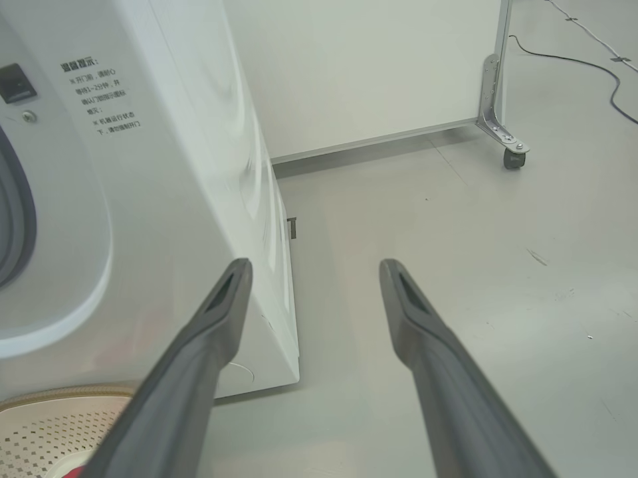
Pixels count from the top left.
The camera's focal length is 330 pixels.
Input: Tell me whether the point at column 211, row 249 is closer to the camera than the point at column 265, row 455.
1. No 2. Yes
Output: 2. Yes
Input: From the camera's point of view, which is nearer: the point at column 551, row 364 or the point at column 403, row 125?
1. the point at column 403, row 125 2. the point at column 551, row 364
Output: 2. the point at column 551, row 364
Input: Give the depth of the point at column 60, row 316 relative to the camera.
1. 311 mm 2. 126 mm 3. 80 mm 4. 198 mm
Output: 1. 311 mm
